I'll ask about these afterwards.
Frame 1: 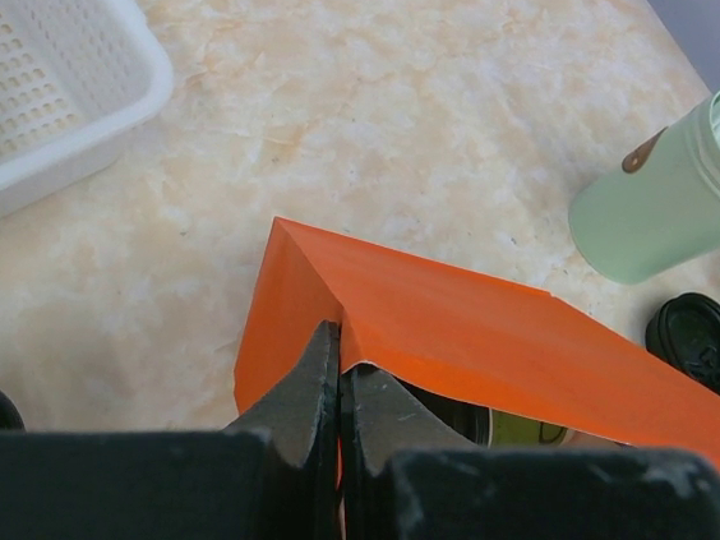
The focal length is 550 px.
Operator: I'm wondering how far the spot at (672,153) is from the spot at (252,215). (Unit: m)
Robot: 0.327 meters
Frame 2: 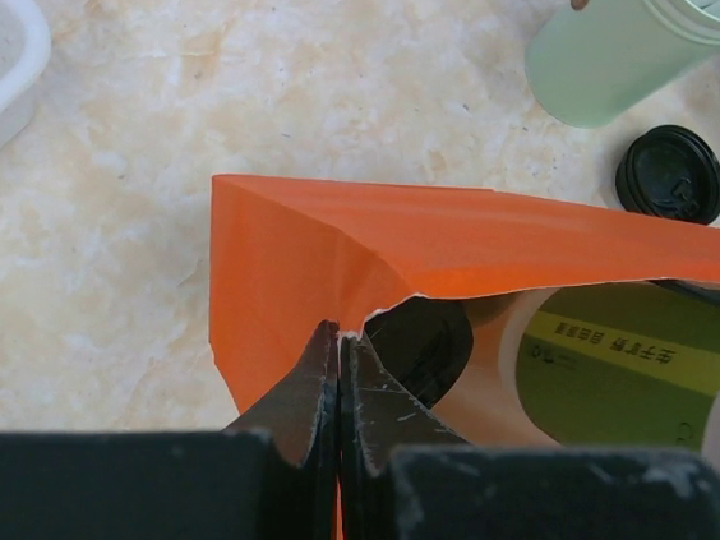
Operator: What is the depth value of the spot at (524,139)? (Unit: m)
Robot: 0.483 meters
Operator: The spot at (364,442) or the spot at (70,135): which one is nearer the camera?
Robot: The spot at (364,442)
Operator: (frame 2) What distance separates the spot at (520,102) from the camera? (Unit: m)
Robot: 0.488 meters
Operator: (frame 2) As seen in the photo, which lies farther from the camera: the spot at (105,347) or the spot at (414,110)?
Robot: The spot at (414,110)
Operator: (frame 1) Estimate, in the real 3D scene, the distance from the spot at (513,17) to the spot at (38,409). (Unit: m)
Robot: 0.594 meters
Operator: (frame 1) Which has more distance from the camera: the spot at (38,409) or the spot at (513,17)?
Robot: The spot at (513,17)
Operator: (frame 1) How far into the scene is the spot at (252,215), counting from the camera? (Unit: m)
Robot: 0.434 meters
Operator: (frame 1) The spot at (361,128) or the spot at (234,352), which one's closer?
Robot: The spot at (234,352)
